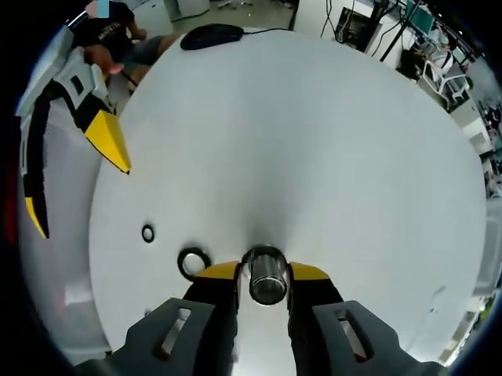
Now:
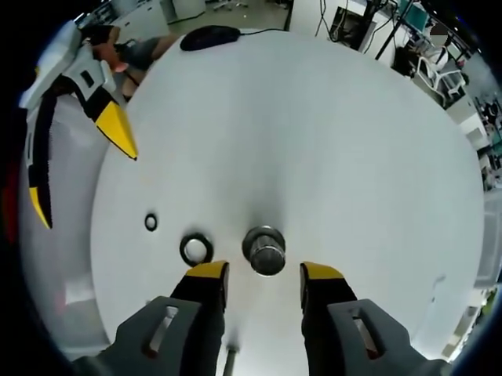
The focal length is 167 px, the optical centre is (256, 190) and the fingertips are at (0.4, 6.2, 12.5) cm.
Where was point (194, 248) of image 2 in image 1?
[192, 262]
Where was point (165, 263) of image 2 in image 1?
[163, 274]
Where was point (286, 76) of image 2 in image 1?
[290, 78]
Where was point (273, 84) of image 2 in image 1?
[276, 86]
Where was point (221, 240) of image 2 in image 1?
[220, 254]
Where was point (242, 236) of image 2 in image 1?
[242, 251]
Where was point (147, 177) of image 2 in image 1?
[143, 187]
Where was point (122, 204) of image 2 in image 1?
[120, 214]
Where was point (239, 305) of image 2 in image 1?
[243, 313]
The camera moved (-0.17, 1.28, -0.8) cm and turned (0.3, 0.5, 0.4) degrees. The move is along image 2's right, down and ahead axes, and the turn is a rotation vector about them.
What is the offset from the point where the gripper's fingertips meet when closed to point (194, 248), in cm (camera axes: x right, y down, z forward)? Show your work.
Match in image 1: (192, 262)
Lens distortion: too large to triangulate
Estimated depth ≈ 14.4 cm
Right of the camera ≈ -5.9 cm
Down from the camera ≈ 5.5 cm
Offset = (right, down, depth) - fingertips = (-5.9, 5.5, 14.4) - (0.4, 6.2, 12.5) = (-6.3, -0.7, 1.9) cm
Would closing now pinch that exact spot? no
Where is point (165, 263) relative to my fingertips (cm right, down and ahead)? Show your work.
Match in image 1: (163, 274)
Lens distortion: too large to triangulate
Estimated depth ≈ 14.1 cm
Right of the camera ≈ -9.3 cm
Down from the camera ≈ 7.5 cm
Offset = (right, down, depth) - fingertips = (-9.3, 7.5, 14.1) - (0.4, 6.2, 12.5) = (-9.7, 1.3, 1.6) cm
Would closing now pinch that exact spot? no
